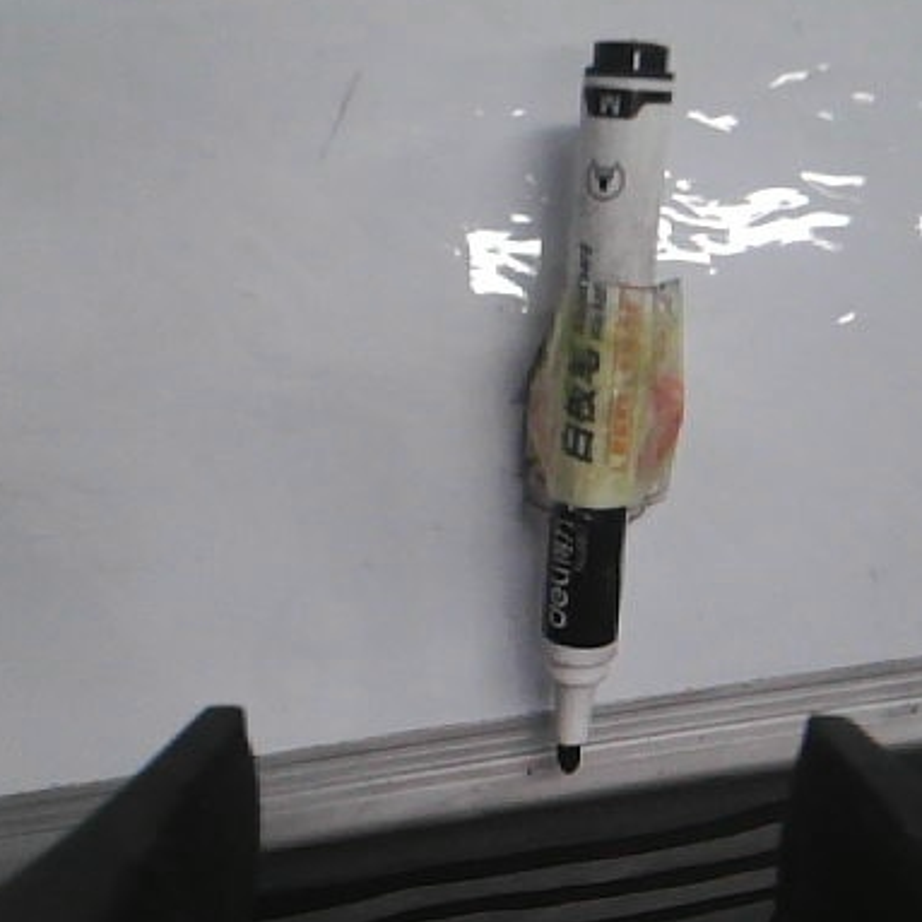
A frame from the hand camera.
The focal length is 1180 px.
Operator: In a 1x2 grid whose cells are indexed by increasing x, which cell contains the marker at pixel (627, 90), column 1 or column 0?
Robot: column 1
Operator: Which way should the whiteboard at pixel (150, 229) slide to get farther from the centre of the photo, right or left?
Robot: left
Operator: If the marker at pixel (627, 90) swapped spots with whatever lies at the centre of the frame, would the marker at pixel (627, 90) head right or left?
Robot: left
